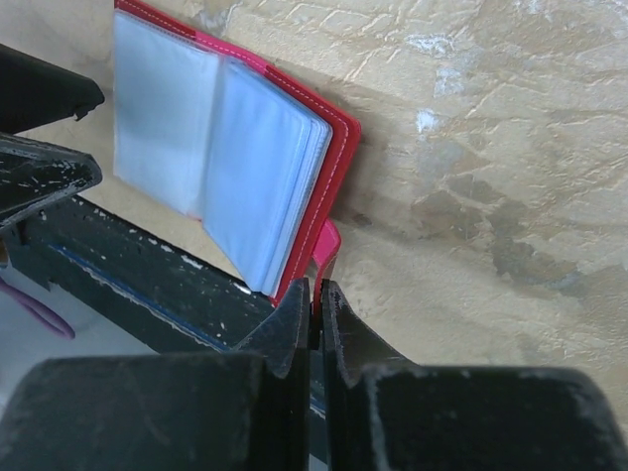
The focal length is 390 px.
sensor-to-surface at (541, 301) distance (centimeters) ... 15.6
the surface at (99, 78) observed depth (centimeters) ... 23.7
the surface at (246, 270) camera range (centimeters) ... 19.8
